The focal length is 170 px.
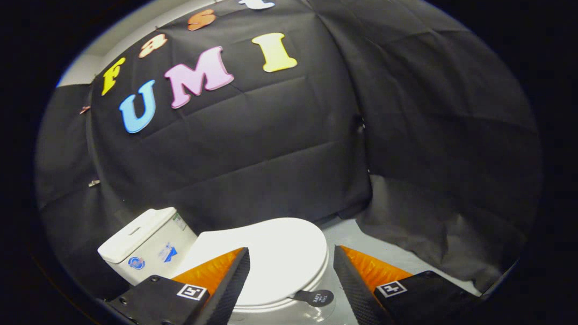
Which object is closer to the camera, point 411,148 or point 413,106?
point 413,106

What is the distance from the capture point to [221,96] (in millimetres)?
777

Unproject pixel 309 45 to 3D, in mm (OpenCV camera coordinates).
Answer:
(105, -747, 737)

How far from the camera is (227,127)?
821mm

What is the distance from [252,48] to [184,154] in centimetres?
76.8

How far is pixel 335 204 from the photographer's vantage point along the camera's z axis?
103.1 centimetres

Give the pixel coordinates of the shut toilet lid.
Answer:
[277, 255]

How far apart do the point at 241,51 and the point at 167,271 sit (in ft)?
3.842

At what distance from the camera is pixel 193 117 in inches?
30.96

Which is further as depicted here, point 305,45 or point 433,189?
point 305,45

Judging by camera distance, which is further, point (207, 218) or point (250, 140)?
point (207, 218)

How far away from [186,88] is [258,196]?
821 mm

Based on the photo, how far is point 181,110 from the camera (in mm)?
767

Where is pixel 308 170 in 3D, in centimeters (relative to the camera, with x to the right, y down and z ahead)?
(10.6, 4.9, 93.2)

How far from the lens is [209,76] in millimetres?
741

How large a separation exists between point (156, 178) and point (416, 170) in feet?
4.535

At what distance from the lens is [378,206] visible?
937mm

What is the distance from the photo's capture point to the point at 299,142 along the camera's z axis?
34.70 inches
